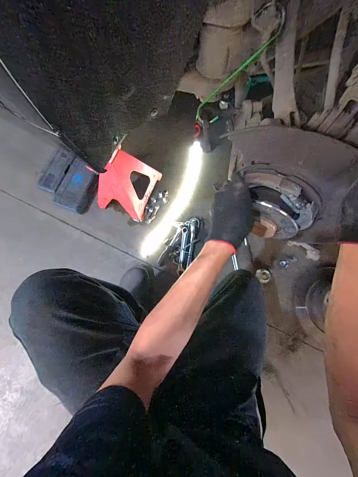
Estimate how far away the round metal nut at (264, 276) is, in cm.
72.8
